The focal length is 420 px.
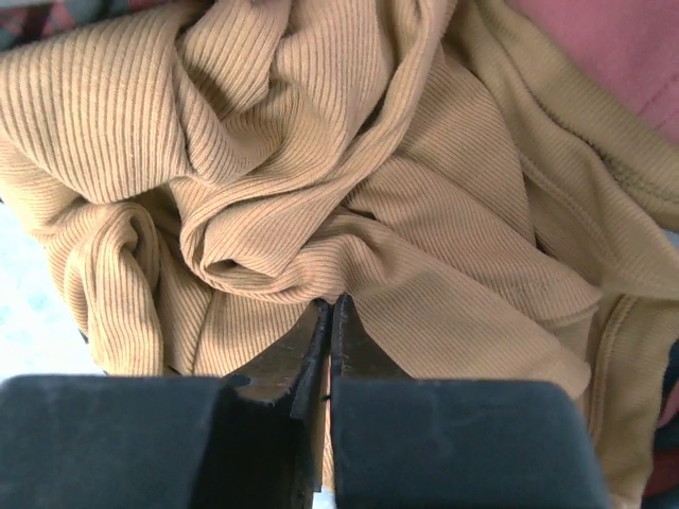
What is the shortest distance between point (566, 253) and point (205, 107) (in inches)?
5.29

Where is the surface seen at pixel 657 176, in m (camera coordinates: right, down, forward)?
(0.098, -0.024, 0.130)

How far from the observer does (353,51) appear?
0.098 m

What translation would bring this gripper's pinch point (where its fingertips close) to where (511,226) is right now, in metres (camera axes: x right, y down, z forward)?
(0.065, -0.028, 0.003)

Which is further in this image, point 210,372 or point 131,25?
point 210,372

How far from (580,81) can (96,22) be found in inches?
5.29

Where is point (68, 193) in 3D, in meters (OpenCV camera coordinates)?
(-0.081, -0.017, 0.120)

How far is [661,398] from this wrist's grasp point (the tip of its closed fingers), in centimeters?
13.1

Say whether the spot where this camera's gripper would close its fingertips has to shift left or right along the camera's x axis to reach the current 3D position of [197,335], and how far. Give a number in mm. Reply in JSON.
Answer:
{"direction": "left", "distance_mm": 46}

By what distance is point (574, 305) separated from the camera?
145 millimetres

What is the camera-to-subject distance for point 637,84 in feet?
0.385

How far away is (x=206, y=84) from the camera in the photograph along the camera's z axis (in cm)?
9.0

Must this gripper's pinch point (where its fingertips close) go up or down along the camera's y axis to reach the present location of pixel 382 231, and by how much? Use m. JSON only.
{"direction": "up", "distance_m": 0.025}

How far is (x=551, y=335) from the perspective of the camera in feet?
0.471

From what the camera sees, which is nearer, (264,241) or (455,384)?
(455,384)

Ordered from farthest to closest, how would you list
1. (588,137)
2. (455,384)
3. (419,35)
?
(588,137)
(419,35)
(455,384)

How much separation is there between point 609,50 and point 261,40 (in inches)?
3.85

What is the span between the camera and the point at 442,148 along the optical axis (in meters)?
0.145

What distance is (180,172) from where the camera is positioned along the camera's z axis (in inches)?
3.76

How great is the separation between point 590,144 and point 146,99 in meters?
0.137

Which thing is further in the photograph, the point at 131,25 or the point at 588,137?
the point at 588,137

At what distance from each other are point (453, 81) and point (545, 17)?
0.033 m

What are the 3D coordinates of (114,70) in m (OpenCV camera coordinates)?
(-0.047, -0.037, 0.083)

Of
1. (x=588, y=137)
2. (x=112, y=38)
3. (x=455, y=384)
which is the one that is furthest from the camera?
(x=588, y=137)

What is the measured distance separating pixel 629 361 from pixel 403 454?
171mm

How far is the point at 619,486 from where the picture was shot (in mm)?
152

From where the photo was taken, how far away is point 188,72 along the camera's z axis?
0.087 m
